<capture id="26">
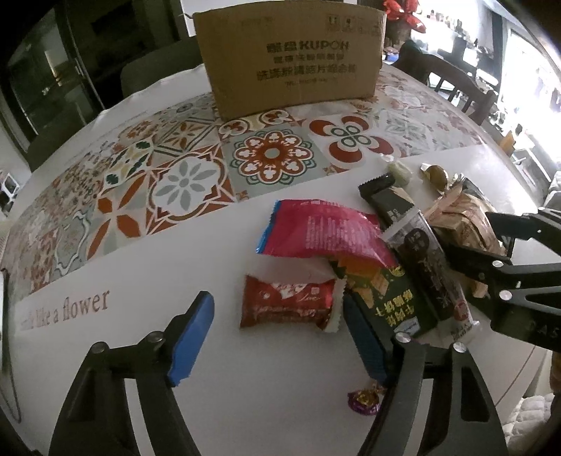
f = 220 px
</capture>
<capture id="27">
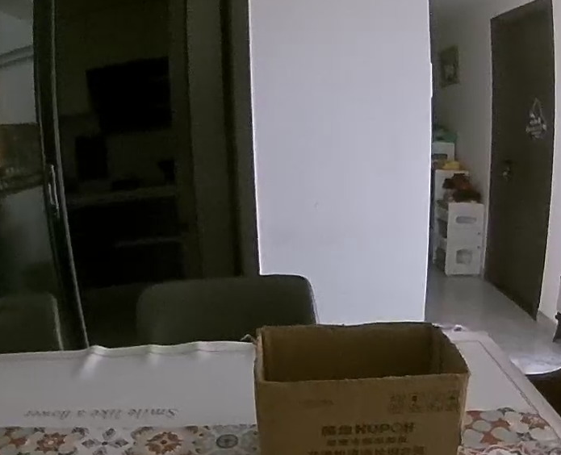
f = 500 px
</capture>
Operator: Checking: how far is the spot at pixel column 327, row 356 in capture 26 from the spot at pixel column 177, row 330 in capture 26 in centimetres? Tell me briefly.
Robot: That's roughly 8.6 cm.
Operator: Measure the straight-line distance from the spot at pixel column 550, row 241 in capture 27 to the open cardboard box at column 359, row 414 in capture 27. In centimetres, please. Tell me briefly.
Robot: Approximately 271.1 cm.
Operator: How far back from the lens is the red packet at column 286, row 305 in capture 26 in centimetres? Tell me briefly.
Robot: 11.3 cm.
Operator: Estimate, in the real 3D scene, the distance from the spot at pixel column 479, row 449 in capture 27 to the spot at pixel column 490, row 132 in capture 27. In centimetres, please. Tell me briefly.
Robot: About 349.1 cm apart.
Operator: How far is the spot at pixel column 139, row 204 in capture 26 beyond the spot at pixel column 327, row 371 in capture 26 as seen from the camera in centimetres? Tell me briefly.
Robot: 7.8 cm more distance.
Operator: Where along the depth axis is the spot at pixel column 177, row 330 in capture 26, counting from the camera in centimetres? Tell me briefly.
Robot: That's 7.2 cm.
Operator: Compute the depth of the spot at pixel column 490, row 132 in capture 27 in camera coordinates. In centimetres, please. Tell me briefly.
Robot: About 360.4 cm.
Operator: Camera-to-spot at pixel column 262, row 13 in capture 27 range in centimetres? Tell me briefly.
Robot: About 154.5 cm from the camera.
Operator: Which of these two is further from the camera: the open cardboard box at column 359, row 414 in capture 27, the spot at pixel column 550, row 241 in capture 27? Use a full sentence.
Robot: I think the spot at pixel column 550, row 241 in capture 27.
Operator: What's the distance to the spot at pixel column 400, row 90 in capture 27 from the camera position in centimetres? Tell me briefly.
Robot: I'd say 160.8 cm.
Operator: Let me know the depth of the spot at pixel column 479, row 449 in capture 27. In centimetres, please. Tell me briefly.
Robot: Somewhere near 56.7 cm.
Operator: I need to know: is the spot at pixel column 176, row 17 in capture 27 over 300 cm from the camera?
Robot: no
